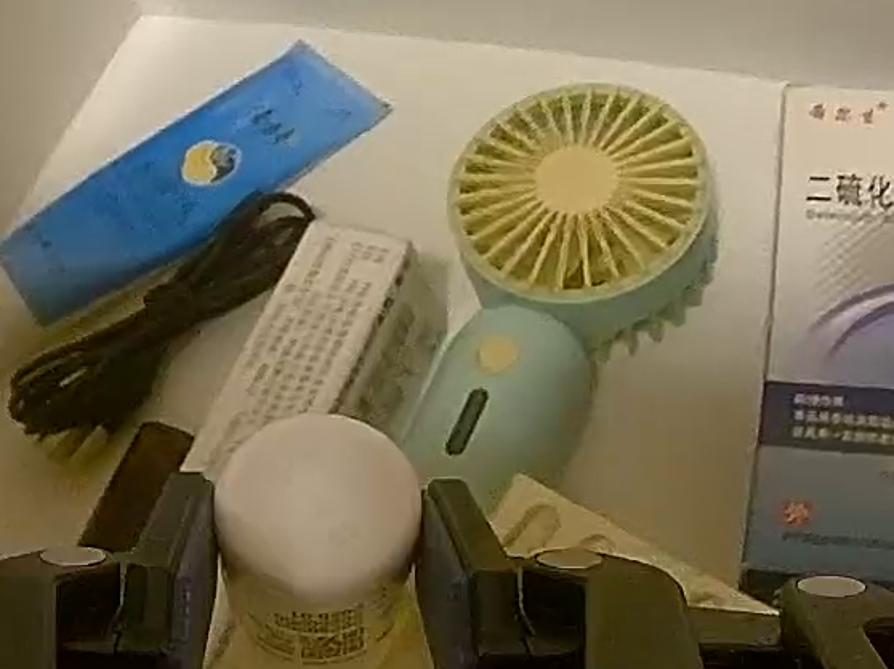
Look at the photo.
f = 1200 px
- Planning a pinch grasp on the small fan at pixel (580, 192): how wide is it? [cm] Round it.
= 6
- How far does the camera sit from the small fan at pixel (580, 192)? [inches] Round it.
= 11
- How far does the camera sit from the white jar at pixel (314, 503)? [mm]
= 134
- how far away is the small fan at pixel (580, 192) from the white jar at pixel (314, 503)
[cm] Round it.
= 15
